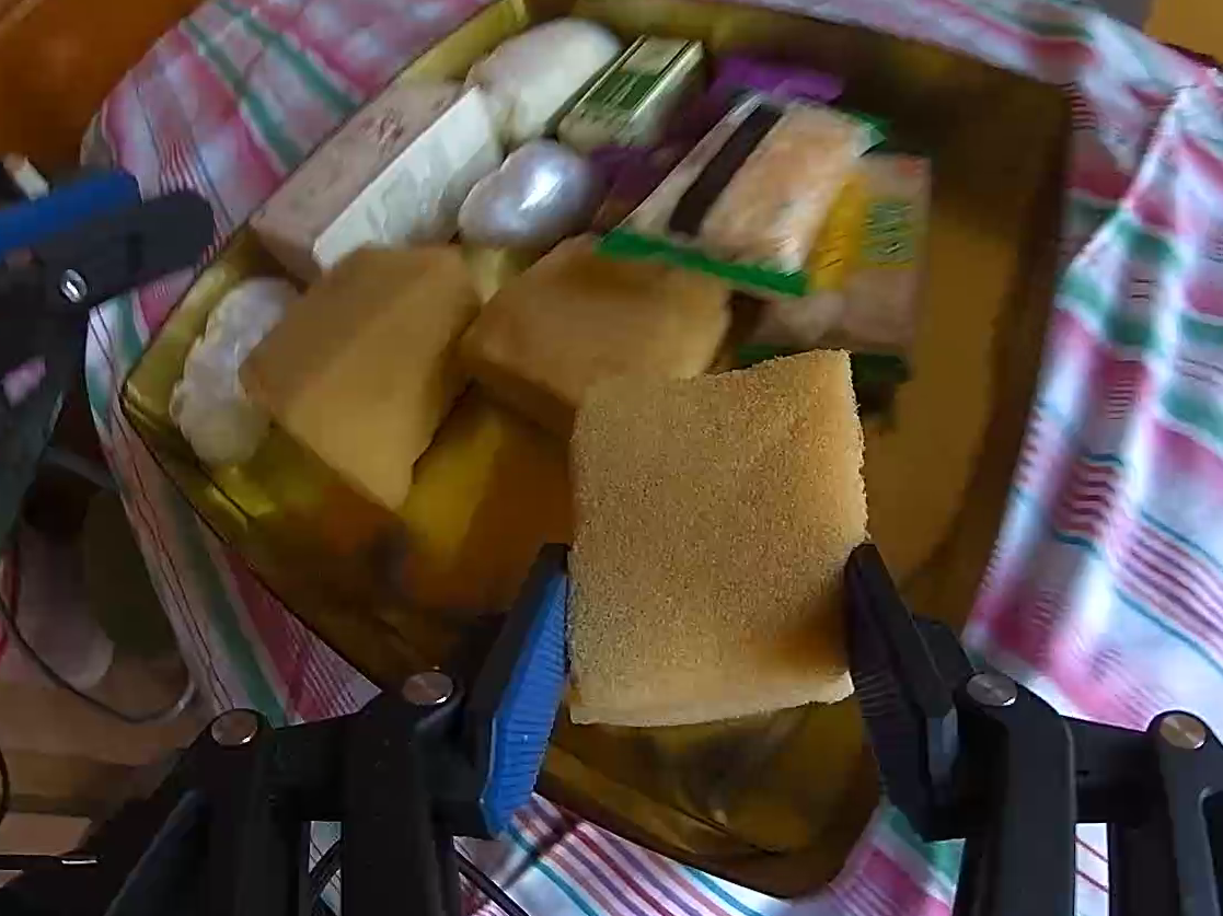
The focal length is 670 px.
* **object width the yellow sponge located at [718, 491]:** 0.050m
